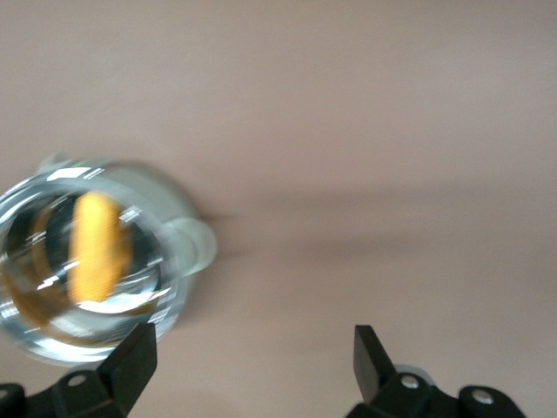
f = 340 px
Operator: How far is the pot near column 170, row 222 from where the picture was taken? Tell me briefly.
Robot: It's about 16.9 inches away.
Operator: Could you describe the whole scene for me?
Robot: A clear, shiny round container with a yellow-orange object inside sits at the left on a plain beige-pink surface, looking blurred. Two black gripper fingers with visible screws reach in from the bottom edge. The rest of the surface is mostly empty, with soft shadows across it.
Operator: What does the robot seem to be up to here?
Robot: It seems to be handling or moving near a clear container with a yellow-orange item in it.
Operator: Work out how far pixel column 419, row 350 is from pixel column 434, row 162. Tell me briefly.
Robot: About 13.3 inches, straight-line.
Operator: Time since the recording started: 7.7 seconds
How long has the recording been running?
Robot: 7.7 seconds
Operator: How much is the distance from the pot near column 170, row 222 to the spot near column 100, row 248? Tell me briefly.
Robot: Around 4.2 inches, point to point.
Operator: Work out whether pixel column 150, row 258 or pixel column 531, row 305 is the more distant one. Tell me briefly.
Robot: Pixel column 531, row 305 lies farther out.
